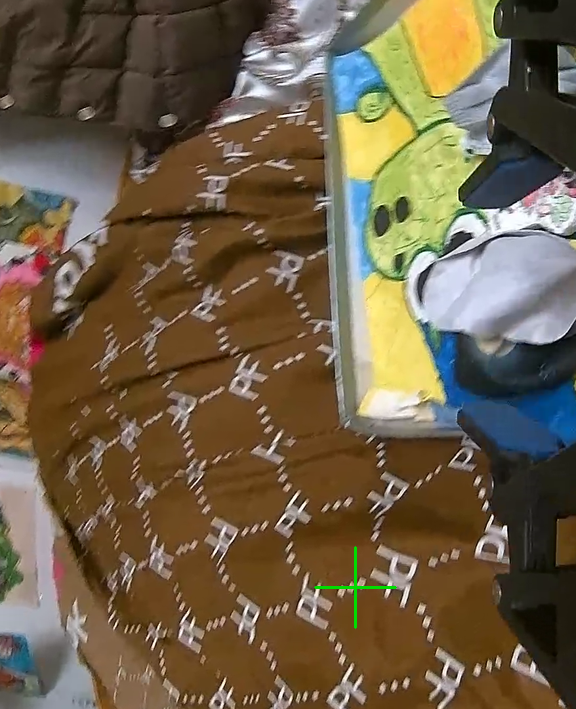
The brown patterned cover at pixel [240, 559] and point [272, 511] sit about 5.0 centimetres from each other.
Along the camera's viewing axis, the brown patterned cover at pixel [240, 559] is 36.8 centimetres out.
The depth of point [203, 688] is 36.1 centimetres.
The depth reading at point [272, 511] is 37.0 centimetres.
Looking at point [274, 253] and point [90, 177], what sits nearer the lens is point [274, 253].
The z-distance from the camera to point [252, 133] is 44.0 centimetres.
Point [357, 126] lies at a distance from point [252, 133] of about 10.6 centimetres.
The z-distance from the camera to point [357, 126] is 39.8 centimetres.
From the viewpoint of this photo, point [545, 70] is 7.3 centimetres away.
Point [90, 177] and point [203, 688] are 93.4 centimetres apart.
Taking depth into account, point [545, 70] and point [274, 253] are 36.1 centimetres apart.
